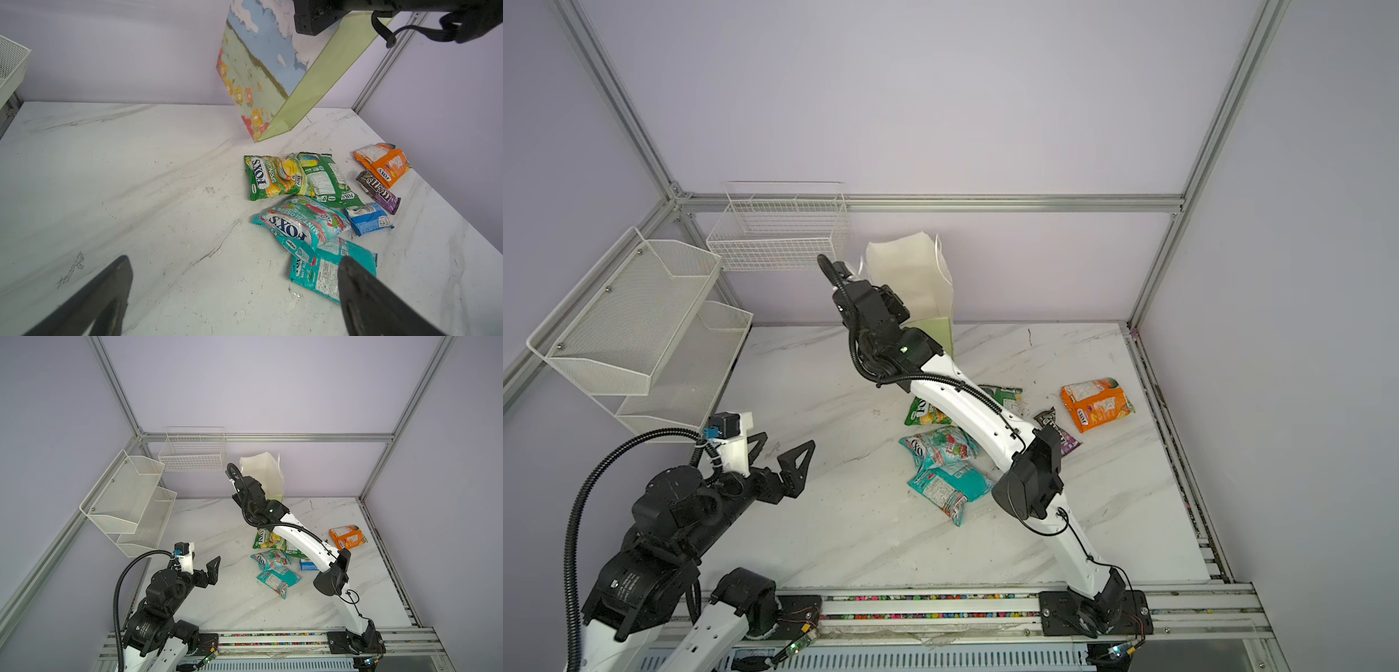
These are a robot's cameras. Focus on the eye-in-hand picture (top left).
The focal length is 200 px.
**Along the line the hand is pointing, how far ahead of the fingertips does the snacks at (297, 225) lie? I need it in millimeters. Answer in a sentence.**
In the gripper's forward direction, the gap from the tips to the snacks at (297, 225) measures 219 mm.

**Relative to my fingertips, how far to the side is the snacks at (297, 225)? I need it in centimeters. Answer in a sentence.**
The side offset from the fingertips to the snacks at (297, 225) works out to 11.7 cm right.

